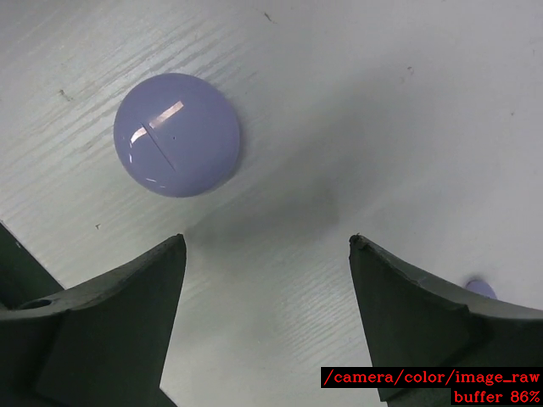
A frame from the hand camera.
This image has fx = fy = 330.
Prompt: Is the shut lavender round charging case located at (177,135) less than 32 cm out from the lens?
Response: Yes.

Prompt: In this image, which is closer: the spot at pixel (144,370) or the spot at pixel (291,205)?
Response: spot at pixel (144,370)

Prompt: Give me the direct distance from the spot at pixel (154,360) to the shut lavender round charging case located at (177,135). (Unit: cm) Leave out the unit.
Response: 8.1

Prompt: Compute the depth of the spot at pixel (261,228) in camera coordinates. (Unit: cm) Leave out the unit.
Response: 15.9

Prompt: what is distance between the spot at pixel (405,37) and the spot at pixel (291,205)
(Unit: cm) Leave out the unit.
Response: 9.0

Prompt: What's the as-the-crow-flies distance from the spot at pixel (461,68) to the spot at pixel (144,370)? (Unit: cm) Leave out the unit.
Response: 17.7

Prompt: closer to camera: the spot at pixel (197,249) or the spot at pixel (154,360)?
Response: spot at pixel (154,360)

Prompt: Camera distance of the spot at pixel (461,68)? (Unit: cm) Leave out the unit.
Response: 15.1

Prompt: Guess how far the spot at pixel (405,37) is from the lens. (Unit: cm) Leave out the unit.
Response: 14.5

